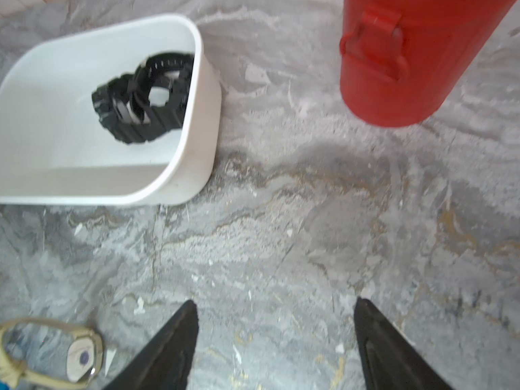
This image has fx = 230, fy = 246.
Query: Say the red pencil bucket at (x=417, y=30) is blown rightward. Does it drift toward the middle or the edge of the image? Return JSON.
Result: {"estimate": "the edge"}
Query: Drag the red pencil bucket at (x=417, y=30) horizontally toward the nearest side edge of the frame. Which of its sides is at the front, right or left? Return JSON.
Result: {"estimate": "right"}
